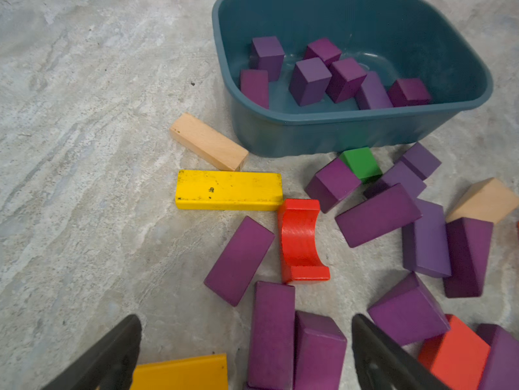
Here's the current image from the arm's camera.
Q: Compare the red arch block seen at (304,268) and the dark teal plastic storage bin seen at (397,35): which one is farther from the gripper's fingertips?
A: dark teal plastic storage bin
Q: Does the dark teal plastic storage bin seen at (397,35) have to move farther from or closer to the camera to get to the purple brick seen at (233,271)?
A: closer
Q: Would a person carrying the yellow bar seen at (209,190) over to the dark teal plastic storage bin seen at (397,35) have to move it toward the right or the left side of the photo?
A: right
